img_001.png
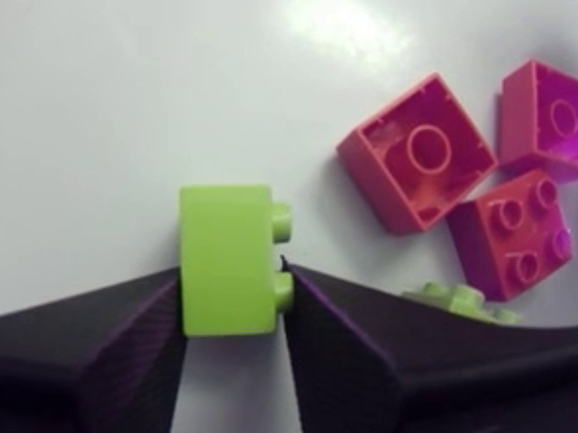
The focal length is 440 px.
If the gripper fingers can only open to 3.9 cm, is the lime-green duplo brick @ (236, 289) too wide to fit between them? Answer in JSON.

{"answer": false}

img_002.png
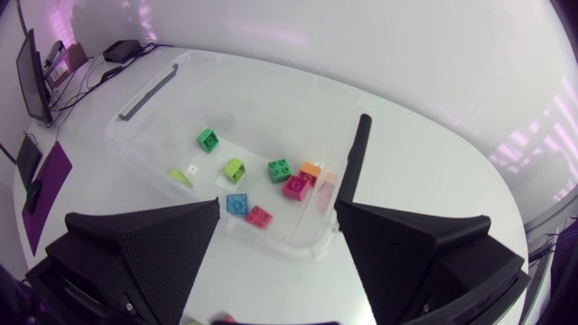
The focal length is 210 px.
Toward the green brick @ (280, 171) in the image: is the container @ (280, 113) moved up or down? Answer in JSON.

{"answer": "down"}

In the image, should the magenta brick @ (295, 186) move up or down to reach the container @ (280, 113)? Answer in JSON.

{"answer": "up"}

